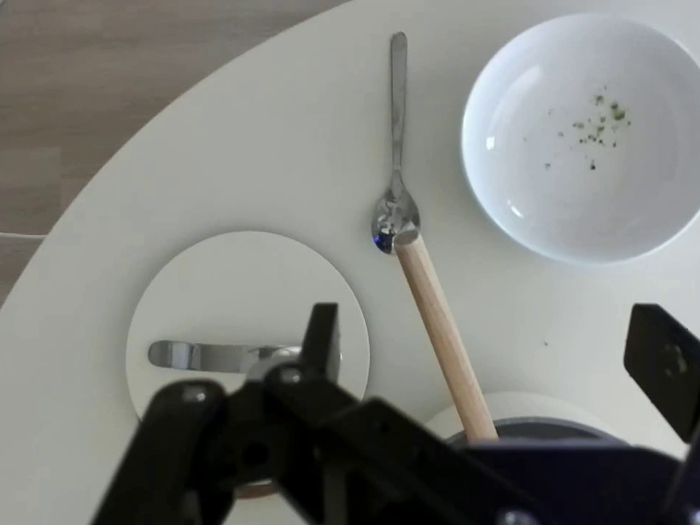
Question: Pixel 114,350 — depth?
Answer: 47.8 centimetres, roughly.

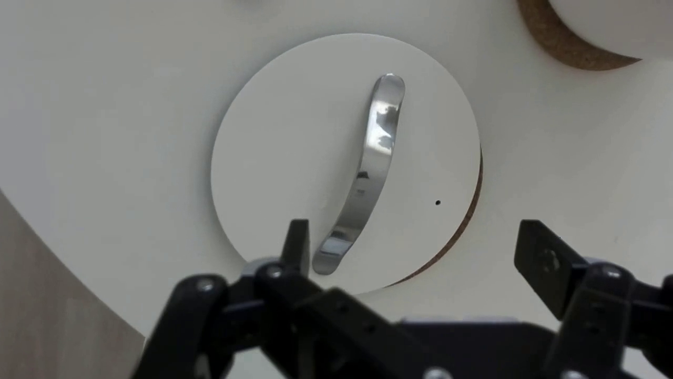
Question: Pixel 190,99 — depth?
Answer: 25.6 centimetres, roughly.

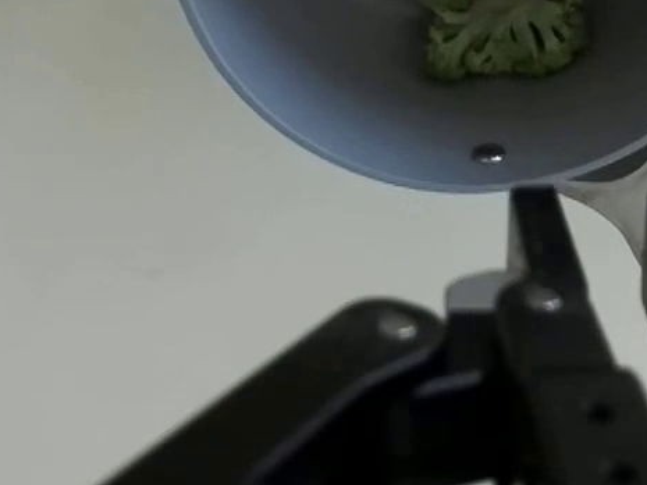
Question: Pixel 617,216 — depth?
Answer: 39.1 centimetres, roughly.

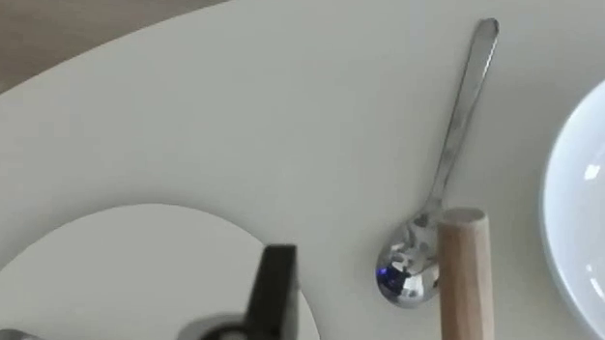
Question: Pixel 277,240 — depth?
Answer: 40.1 centimetres, roughly.

